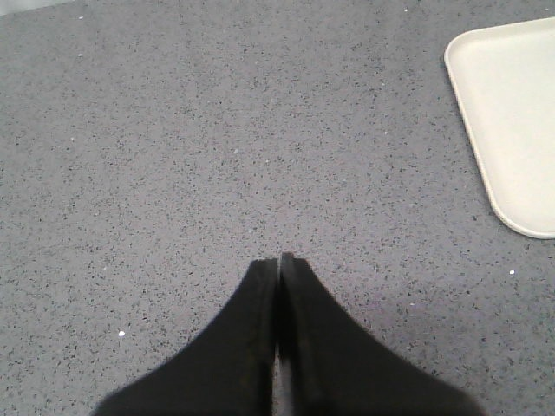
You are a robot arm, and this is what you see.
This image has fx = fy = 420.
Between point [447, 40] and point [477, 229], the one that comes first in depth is point [477, 229].
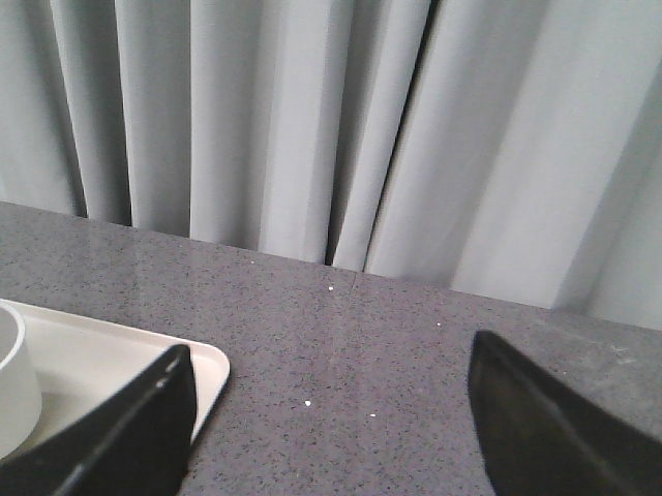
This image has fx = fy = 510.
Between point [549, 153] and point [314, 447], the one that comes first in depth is point [314, 447].
